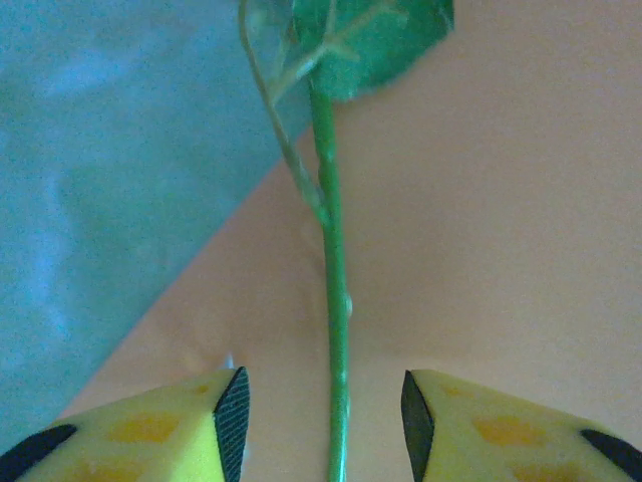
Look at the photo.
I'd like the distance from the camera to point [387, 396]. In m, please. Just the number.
0.107
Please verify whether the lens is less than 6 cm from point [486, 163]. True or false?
False.
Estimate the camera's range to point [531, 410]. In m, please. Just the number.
0.070
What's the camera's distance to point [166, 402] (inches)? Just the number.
2.9
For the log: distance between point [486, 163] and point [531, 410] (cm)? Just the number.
5.8
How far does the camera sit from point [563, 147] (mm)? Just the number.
100
